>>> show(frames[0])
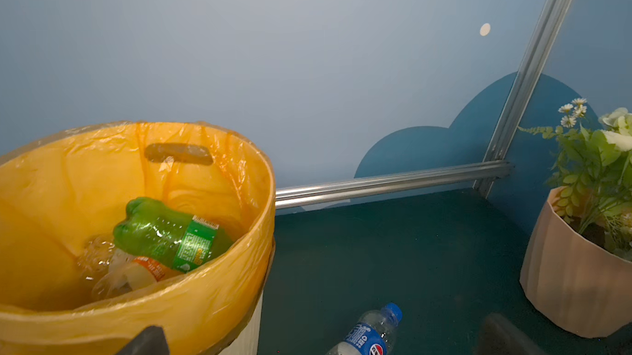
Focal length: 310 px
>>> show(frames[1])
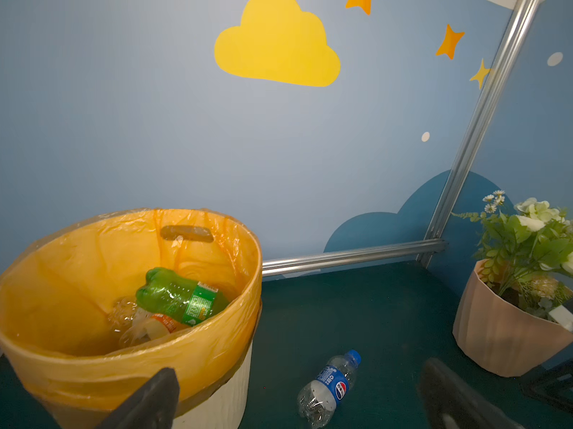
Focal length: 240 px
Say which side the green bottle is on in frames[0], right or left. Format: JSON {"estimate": "left"}
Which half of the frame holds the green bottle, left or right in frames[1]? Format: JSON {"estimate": "left"}
